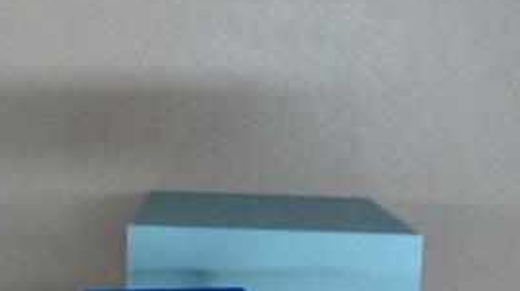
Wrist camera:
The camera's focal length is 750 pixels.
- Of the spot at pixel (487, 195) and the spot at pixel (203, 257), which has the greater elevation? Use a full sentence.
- The one that's higher is the spot at pixel (203, 257).
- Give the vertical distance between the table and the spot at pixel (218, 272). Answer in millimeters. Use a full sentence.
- Measured up from the table, the spot at pixel (218, 272) is at 77 mm.
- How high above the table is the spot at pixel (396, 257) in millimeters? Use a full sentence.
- Relative to the table, the height of the spot at pixel (396, 257) is 78 mm.
